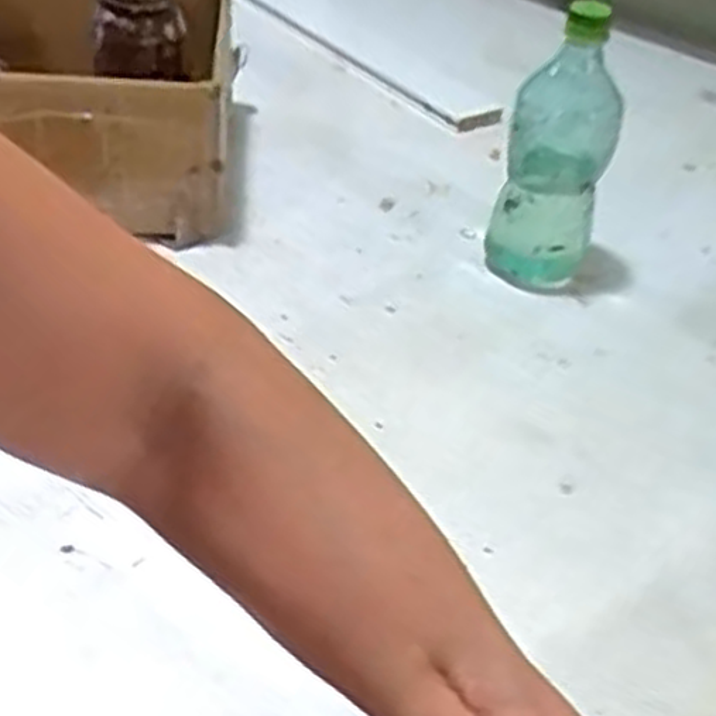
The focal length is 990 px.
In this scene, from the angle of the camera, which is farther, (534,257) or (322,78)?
(322,78)

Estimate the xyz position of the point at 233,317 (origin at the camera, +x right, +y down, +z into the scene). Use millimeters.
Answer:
(-40, -13, 318)

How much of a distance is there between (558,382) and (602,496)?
0.365 feet

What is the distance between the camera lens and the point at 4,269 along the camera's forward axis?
25.1 centimetres

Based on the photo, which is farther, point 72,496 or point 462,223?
point 462,223

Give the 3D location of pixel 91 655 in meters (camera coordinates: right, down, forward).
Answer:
(-0.134, 0.150, 0.492)

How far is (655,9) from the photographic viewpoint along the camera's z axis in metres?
1.352

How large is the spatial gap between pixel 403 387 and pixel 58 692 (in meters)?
0.316

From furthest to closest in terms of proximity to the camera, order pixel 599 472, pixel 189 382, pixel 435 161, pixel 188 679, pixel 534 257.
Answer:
pixel 435 161 → pixel 534 257 → pixel 599 472 → pixel 188 679 → pixel 189 382

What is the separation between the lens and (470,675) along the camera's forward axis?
0.323 metres

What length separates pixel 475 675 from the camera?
323 mm

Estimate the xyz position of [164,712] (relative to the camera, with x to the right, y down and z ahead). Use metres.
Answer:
(-0.092, 0.169, 0.464)

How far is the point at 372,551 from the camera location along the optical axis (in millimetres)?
311

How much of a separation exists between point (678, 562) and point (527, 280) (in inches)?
11.56

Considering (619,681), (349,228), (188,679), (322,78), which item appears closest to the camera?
(188,679)

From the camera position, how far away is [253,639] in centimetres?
48.5

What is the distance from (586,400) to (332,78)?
0.564m

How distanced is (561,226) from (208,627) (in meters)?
0.410

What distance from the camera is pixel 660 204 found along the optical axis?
91.1 cm

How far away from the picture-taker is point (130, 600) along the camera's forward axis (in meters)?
0.512

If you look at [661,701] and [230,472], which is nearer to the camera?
[230,472]

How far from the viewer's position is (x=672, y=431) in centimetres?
66.7

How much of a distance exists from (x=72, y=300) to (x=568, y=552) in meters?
0.401
